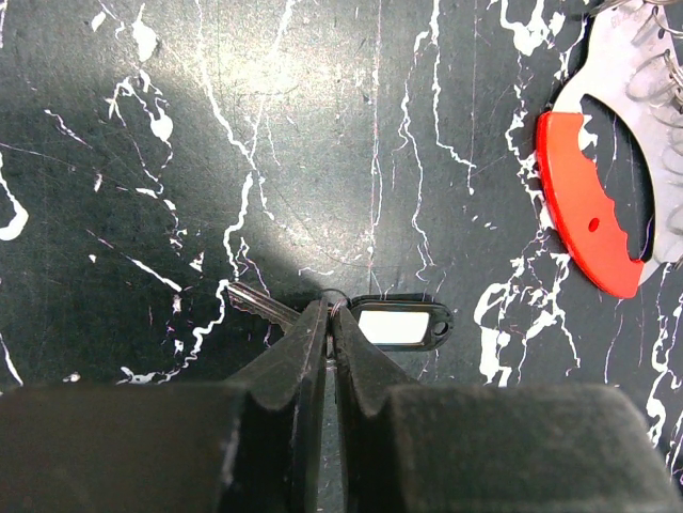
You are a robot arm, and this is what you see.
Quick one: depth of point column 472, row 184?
163 mm.

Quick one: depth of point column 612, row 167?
190 mm.

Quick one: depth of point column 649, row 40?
175 mm.

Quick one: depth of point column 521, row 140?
166 mm.

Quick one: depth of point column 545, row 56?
159 mm.

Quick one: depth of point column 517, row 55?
154 mm.

